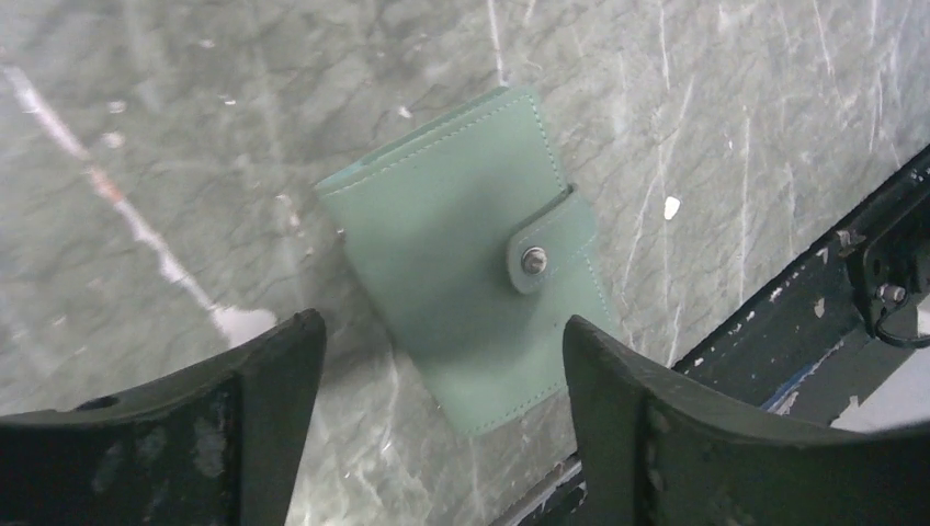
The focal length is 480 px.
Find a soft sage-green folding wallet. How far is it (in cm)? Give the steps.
Location: (466, 221)
Edge pixels: (382, 315), (591, 210)
Span in pixels = sqrt((591 - 382)**2 + (315 - 210)**2) = 234 px
Physical span ~ 8.2 cm
Depth = focal length * physical span / span in pixels = 480 * 8.2 / 234 = 16.8 cm
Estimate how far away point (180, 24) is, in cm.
12.7
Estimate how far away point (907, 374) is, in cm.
32.0
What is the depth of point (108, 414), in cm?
6.9
